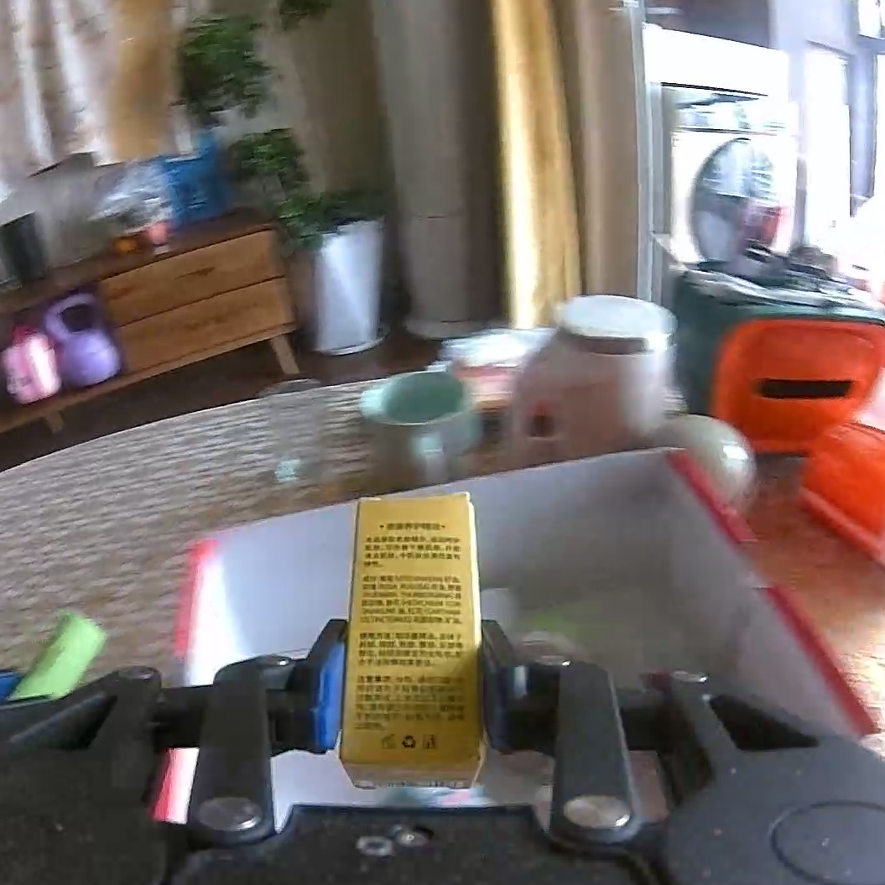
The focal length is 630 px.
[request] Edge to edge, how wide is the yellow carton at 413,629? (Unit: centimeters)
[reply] The real-world width of the yellow carton at 413,629 is close to 2.7 centimeters.
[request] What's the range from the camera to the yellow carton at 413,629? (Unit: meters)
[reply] From the viewpoint of this photo, the yellow carton at 413,629 is 0.127 meters away.
